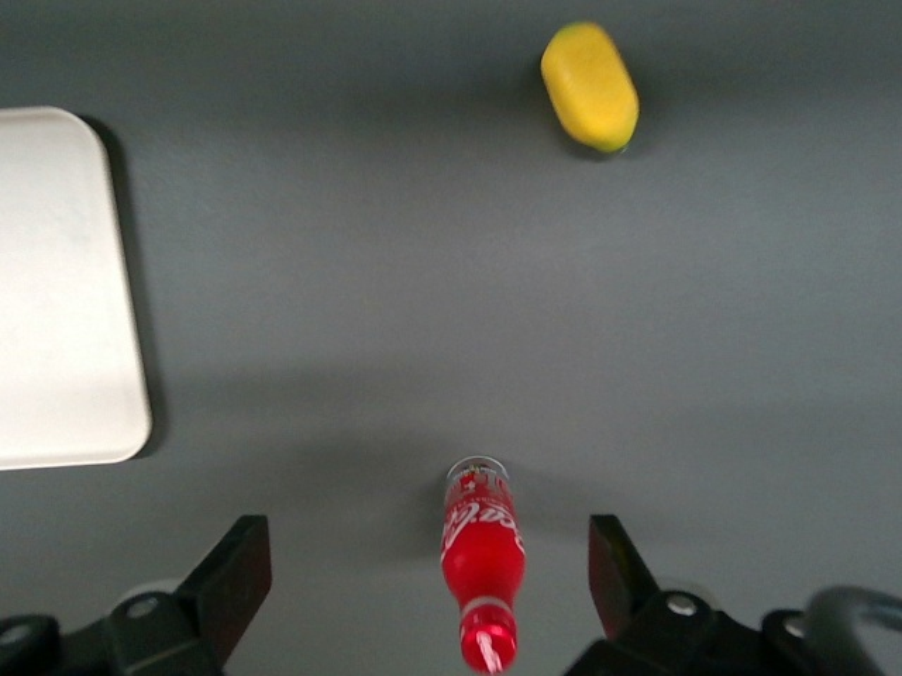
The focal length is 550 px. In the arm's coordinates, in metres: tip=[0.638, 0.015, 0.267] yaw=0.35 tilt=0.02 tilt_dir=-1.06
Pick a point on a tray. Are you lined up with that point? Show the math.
Tray: pixel (57, 282)
Going straight down, the gripper lands at: (446, 356)
Gap right in the image: about -0.296 m
Gap up in the image: about 0.064 m
Image right, in the arm's axes = (cos(yaw), sin(yaw)) = (cos(0.35), sin(0.35)) = (0.939, 0.343)
Image up, in the arm's axes = (-sin(yaw), cos(yaw)) = (-0.343, 0.939)
Move = gap right * image right + gap up * image up = -0.296 * (0.939, 0.343) + 0.064 * (-0.343, 0.939) = (-0.300, -0.041) m
Goal = tip + move = (0.638, 0.015) + (-0.300, -0.041) = (0.338, -0.026) m
Length of the move = sqrt((-0.300)^2 + (-0.041)^2) = 0.303 m
Lined up (within 0.02 m)? 0.303 >= 0.02, so no
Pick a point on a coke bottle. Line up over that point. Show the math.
Coke bottle: pixel (482, 565)
Going straight down, the gripper lands at: (446, 356)
Gap right in the image: about 0.021 m
Gap up in the image: about -0.093 m
Image right, in the arm's axes = (cos(yaw), sin(yaw)) = (cos(0.35), sin(0.35)) = (0.939, 0.343)
Image up, in the arm's axes = (-sin(yaw), cos(yaw)) = (-0.343, 0.939)
Move = gap right * image right + gap up * image up = 0.021 * (0.939, 0.343) + (-0.093) * (-0.343, 0.939) = (0.052, -0.080) m
Goal = tip + move = (0.638, 0.015) + (0.052, -0.080) = (0.690, -0.065) m
Length of the move = sqrt(0.052^2 + (-0.080)^2) = 0.095 m
Lined up before the move (within 0.02 m)? 0.095 >= 0.02, so no
